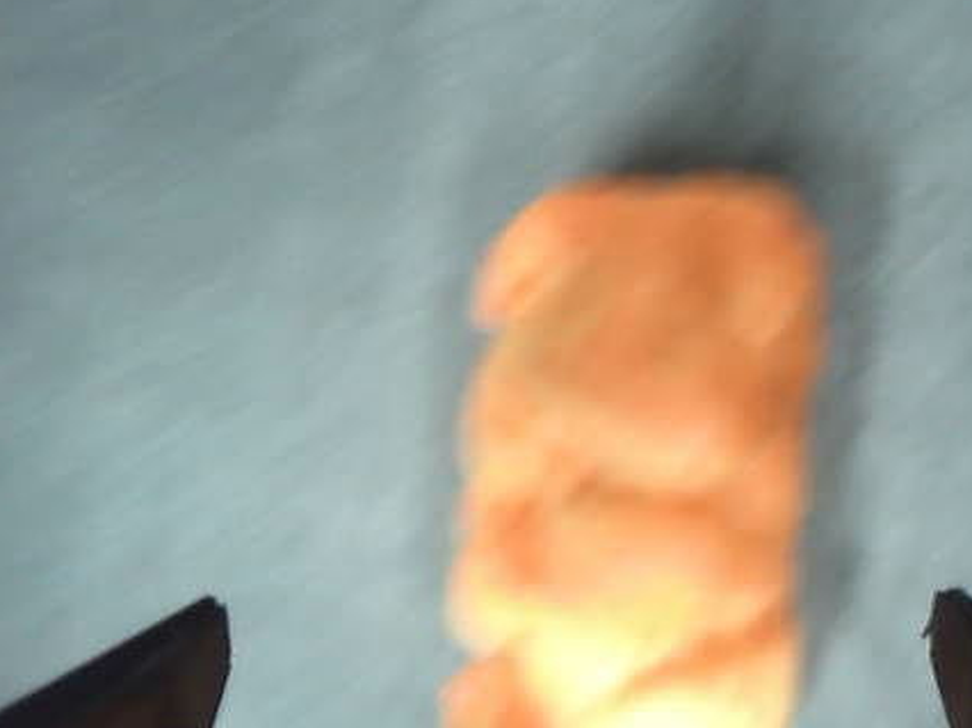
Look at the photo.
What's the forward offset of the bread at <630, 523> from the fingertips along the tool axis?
~1.6 inches
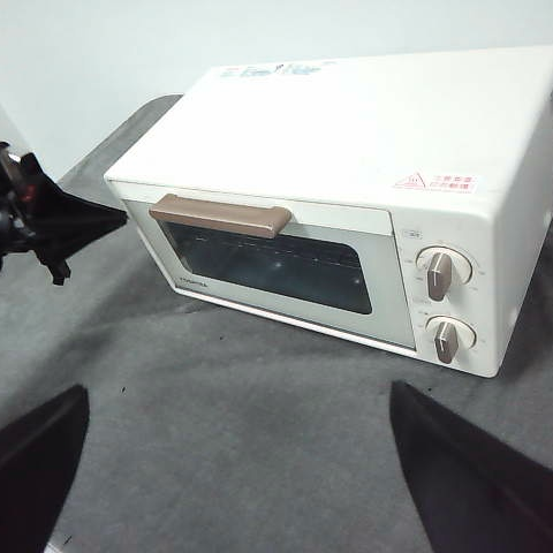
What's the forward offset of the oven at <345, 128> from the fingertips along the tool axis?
~13.3 inches
